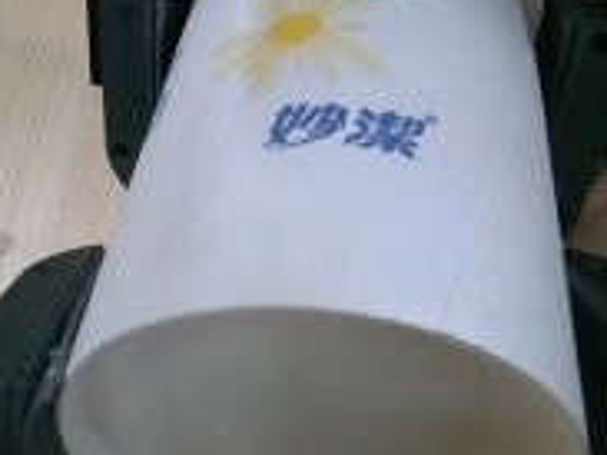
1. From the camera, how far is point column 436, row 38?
Its depth is about 7.4 centimetres.
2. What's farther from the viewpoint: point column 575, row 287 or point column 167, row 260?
That's point column 575, row 287.
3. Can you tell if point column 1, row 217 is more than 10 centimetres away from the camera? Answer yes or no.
Yes
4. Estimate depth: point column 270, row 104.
6.6 centimetres, roughly.
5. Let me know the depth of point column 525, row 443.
About 6.2 centimetres from the camera.
